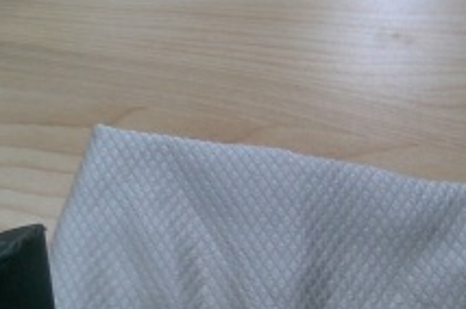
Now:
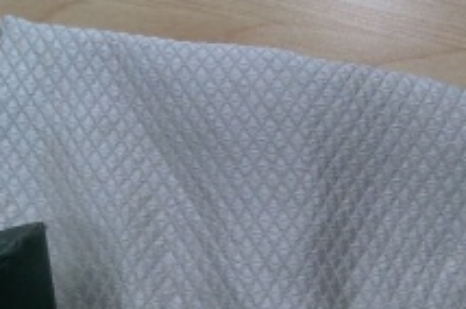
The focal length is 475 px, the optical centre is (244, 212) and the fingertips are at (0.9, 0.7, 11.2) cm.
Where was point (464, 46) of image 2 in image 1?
[417, 143]
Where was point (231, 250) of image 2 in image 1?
[246, 284]
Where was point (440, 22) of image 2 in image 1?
[400, 125]
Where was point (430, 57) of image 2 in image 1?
[391, 150]
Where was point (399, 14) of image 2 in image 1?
[371, 118]
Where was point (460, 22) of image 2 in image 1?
[414, 125]
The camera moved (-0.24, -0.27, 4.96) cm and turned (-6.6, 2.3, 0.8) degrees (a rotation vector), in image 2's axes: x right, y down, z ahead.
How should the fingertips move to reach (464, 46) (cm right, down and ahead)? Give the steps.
Match in image 1: (417, 143)
Lens distortion: small
Corrected for the turn = (417, 143) rotated by (6.6, -2.3, -0.8) degrees = (398, 85)
Disparity in x = 398 - 464 = -66 px
Pixels from centre = 398 - 244 = 154 px
Depth = (focal length × move right - pixels from centre × move ahead) / disparity = (475 × (-0.24) - 154 × 4.96) / (-66) = (-114 - 763.84) / (-66) = -877.84 / (-66) = 13.3 cm
Right of the camera = (x - centre x) × depth / focal length = (464 - 244) × 13.3 / 475 = 6.2 cm
Down from the camera = (y - centre y) × depth / focal length = (46 - 212) × 13.3 / 475 = -4.6 cm
From the fingertips = (right, down, depth) - fingertips = (6.2, -4.6, 13.3) - (0.9, 0.7, 11.2) = (5.3, -5.3, 2.1) cm
Between the fingers? no
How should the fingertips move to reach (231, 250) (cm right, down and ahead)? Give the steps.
Match in image 1: (246, 284)
Lens distortion: small
Corrected for the turn = (246, 284) rotated by (6.6, -2.3, -0.8) degrees = (228, 229)
Disparity in y = 229 - 250 = -21 px
Pixels from centre = 229 - 212 = 17 px
Depth = (focal length × move down - pixels from centre × move ahead) / disparity = (475 × (-0.27) - 17 × 4.96) / (-21) = (-128.25 - 84.32) / (-21) = -212.57 / (-21) = 10.1 cm
Right of the camera = (x - centre x) × depth / focal length = (231 - 244) × 10.1 / 475 = -0.3 cm
Down from the camera = (y - centre y) × depth / focal length = (250 - 212) × 10.1 / 475 = 0.8 cm
From the fingertips = (right, down, depth) - fingertips = (-0.3, 0.8, 10.1) - (0.9, 0.7, 11.2) = (-1.2, 0.1, -1.1) cm
Between the fingers? yes
